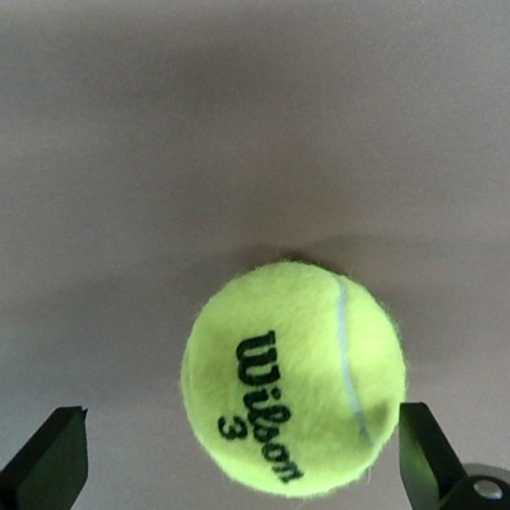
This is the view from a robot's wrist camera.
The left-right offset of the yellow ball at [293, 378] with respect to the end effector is 15mm to the right.
